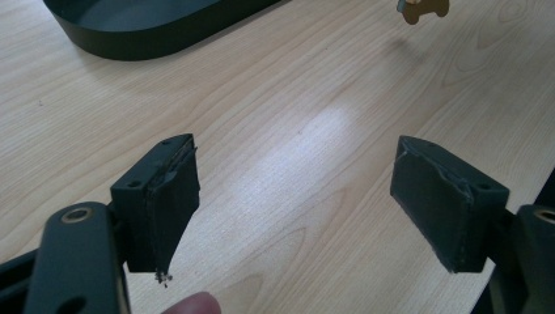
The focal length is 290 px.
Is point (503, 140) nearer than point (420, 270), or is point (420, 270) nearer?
point (420, 270)

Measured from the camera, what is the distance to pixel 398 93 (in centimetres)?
24.2

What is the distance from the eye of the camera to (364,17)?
0.289 m

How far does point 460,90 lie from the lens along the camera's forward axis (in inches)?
9.72

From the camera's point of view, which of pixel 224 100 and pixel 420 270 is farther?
pixel 224 100

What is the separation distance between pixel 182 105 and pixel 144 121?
0.031 metres

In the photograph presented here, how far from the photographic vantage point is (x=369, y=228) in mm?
184

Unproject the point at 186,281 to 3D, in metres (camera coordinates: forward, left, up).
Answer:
(0.164, 0.053, -0.072)

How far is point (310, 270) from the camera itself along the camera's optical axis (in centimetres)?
17.1

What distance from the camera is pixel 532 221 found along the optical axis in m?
0.063

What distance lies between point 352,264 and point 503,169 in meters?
0.140

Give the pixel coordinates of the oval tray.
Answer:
(143,26)

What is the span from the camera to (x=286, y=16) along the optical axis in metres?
0.284

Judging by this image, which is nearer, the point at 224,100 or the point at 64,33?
the point at 224,100

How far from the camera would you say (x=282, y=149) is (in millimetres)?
210

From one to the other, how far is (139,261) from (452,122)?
0.242 m

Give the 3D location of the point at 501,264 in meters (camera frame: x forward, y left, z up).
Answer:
(0.067, -0.053, -0.025)

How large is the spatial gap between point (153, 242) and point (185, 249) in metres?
0.104
